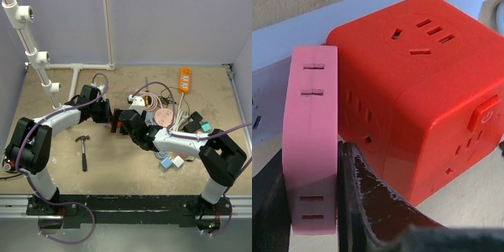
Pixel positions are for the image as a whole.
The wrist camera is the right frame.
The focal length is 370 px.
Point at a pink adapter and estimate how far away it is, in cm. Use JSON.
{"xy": [312, 111], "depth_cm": 11.3}
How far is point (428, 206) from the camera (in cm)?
27.2
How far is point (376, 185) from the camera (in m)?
0.098
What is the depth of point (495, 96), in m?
0.130
